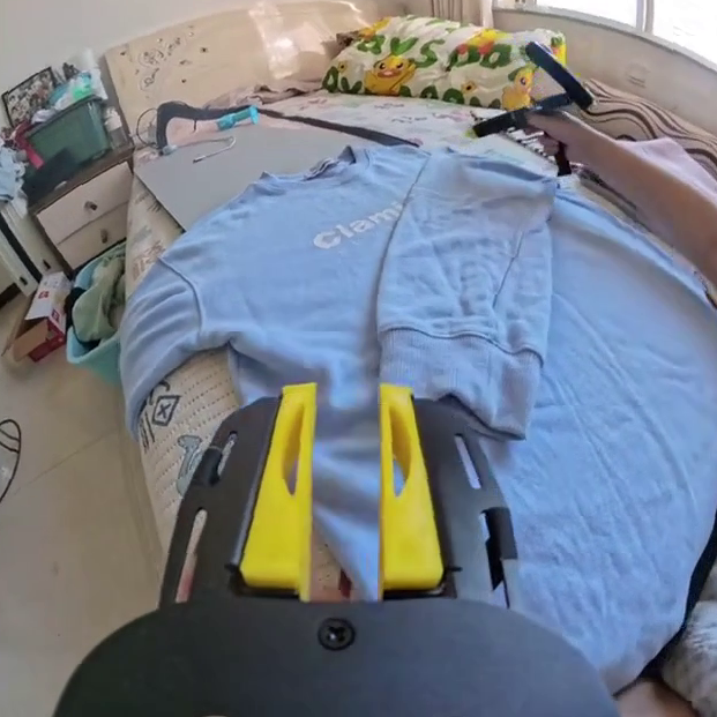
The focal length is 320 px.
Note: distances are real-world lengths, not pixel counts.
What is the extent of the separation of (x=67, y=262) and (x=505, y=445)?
1838 millimetres

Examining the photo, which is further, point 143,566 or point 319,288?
point 143,566

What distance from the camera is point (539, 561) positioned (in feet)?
0.47

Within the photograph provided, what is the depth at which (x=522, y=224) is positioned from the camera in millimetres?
351

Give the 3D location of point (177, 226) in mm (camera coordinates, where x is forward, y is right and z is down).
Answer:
(465, -299, -224)

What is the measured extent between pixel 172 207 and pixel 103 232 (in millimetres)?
1113

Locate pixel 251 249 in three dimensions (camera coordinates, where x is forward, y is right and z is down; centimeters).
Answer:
(35.3, -12.4, -12.8)

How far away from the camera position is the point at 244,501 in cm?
7.1

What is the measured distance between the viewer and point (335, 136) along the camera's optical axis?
690 mm

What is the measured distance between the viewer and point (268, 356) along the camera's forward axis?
233 mm

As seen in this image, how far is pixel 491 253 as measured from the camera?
12.23 inches

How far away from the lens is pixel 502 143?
24.21 inches

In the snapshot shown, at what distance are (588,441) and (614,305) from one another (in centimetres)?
17.1

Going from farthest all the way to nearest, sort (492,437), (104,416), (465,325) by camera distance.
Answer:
(104,416) → (465,325) → (492,437)

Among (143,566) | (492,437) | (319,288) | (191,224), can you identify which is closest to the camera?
(492,437)

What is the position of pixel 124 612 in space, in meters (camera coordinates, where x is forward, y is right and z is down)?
(0.465, -0.530, 0.570)

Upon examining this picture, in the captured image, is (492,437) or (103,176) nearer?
(492,437)

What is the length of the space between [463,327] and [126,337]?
13.79 inches

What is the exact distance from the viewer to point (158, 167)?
771mm

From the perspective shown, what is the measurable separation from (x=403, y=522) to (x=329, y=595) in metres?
0.12

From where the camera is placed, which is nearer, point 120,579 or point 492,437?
point 492,437

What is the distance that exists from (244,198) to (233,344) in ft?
1.06

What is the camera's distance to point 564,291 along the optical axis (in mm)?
279
